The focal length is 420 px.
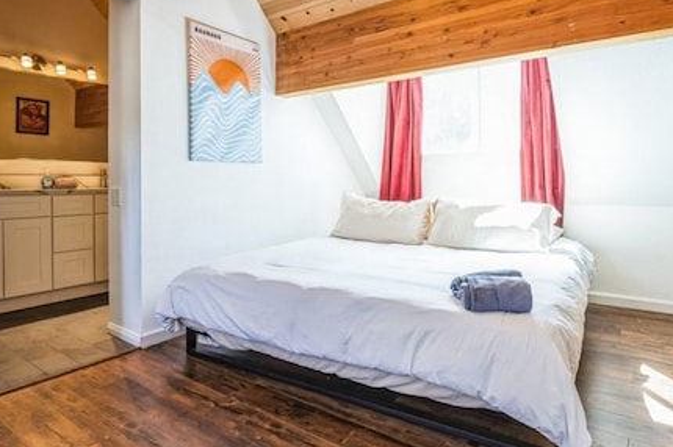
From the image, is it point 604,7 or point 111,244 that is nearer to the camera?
point 604,7

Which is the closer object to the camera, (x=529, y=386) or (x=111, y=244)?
(x=529, y=386)

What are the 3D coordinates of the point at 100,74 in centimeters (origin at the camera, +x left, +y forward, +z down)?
(229, 406, -147)

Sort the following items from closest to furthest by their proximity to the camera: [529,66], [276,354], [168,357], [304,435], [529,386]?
[529,386] < [304,435] < [276,354] < [168,357] < [529,66]

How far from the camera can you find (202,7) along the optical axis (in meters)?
2.80

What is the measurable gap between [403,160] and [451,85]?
2.81 feet

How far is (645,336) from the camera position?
8.86ft

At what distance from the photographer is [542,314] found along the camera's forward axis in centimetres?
160

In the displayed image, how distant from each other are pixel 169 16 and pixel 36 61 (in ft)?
6.19

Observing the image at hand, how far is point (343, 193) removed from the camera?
400cm

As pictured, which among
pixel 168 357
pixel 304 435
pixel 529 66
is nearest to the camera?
pixel 304 435

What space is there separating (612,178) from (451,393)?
2470 mm

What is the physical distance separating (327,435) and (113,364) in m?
1.36

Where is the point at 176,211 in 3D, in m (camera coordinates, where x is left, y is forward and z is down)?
(1.04, 2.79, -0.09)

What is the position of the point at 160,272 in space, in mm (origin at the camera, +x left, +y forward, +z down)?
(1102, 2736, 296)

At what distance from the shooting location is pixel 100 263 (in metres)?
3.79

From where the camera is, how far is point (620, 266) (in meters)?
3.26

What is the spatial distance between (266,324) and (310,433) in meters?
0.52

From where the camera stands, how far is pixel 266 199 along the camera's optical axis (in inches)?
136

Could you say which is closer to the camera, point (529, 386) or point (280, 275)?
point (529, 386)

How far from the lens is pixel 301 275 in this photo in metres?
2.17

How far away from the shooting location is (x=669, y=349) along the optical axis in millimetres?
2509

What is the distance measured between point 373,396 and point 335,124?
8.81ft
